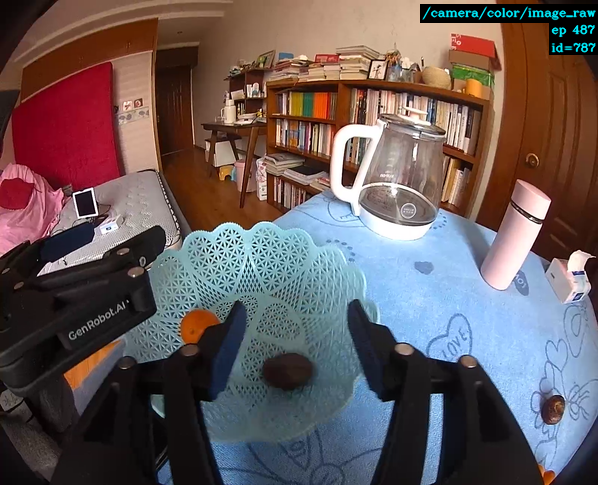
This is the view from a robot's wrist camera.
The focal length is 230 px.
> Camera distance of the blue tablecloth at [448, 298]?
24.0 cm
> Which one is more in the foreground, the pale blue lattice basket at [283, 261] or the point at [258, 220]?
the pale blue lattice basket at [283, 261]
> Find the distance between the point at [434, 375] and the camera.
6.0 cm
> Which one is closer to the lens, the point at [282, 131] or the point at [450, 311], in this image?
the point at [450, 311]
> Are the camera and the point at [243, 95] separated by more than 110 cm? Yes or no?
yes
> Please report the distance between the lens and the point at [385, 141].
29.6 cm
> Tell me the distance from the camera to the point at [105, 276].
6.5 cm
